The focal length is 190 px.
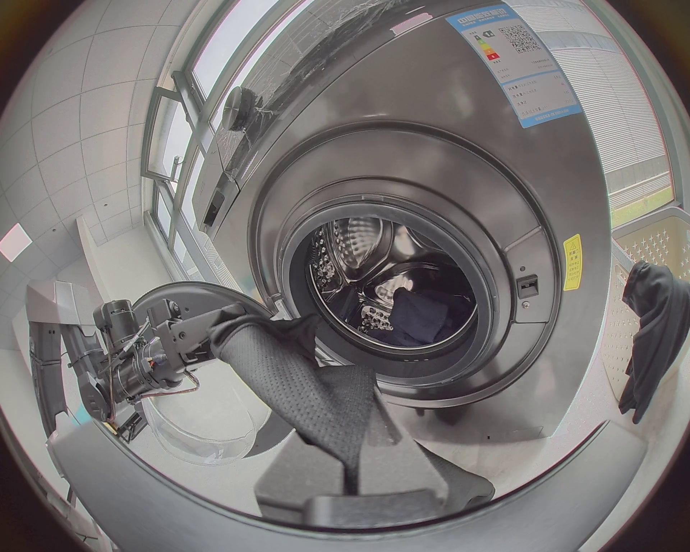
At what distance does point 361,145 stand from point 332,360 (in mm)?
372

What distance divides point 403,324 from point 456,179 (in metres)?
0.342

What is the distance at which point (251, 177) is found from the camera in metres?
0.217

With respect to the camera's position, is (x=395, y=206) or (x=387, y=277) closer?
(x=395, y=206)

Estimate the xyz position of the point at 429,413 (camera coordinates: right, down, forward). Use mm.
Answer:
(174, 285, 309)

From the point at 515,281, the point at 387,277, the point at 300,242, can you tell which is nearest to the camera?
the point at 515,281

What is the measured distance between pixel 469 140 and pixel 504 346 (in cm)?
22.6

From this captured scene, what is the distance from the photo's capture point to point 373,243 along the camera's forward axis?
514 mm

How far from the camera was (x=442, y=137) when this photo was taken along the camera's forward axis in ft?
0.379

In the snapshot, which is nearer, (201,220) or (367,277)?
(201,220)

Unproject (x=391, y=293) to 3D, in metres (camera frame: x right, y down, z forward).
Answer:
(0.144, 0.056, 0.566)

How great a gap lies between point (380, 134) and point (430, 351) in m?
0.342

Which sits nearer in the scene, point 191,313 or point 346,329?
point 191,313

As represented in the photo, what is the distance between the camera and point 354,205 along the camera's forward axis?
7.11 inches

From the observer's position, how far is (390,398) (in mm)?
337

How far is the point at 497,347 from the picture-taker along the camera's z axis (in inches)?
7.19

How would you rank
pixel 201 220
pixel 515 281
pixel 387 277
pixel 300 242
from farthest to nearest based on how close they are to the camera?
pixel 387 277, pixel 201 220, pixel 300 242, pixel 515 281

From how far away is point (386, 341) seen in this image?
0.446 meters

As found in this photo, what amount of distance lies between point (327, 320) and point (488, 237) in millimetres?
329

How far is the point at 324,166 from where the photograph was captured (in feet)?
0.589

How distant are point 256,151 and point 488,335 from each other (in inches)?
13.87

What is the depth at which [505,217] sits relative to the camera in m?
0.124

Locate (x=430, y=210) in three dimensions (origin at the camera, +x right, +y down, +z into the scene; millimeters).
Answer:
(76, -57, 152)
